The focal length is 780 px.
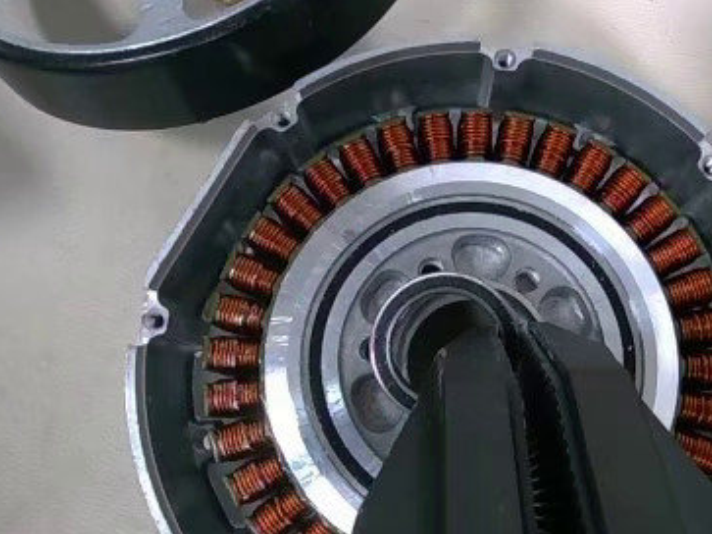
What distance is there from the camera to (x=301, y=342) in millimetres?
114

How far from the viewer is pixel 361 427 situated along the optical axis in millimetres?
111

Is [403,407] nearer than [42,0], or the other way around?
[403,407]

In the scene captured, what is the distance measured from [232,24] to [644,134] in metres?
0.063

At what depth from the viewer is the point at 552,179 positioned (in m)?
0.114

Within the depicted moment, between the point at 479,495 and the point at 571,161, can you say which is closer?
the point at 479,495

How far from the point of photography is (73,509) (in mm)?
145

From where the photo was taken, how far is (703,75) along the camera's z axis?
14.4cm

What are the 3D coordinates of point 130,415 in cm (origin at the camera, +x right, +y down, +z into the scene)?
(-3.1, 2.1, 10.9)

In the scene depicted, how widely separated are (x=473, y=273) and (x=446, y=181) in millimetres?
15

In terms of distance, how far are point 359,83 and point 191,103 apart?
0.084 feet

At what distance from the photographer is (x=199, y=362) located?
117 mm

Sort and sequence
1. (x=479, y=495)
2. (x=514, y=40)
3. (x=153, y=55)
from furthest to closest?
(x=514, y=40)
(x=153, y=55)
(x=479, y=495)

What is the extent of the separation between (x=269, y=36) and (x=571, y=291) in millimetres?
57

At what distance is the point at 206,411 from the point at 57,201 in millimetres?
66

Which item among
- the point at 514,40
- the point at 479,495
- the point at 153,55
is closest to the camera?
the point at 479,495

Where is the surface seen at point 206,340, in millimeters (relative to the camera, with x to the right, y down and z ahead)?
(-22, 11, 117)

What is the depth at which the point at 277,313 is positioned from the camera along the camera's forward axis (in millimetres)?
115

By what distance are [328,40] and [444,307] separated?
0.043 metres

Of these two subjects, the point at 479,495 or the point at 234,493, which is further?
the point at 234,493

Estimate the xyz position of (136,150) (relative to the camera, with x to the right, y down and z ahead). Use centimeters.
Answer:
(-4.4, -2.3, 15.6)

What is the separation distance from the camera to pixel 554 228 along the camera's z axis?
0.113 metres

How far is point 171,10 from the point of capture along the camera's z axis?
0.365 feet
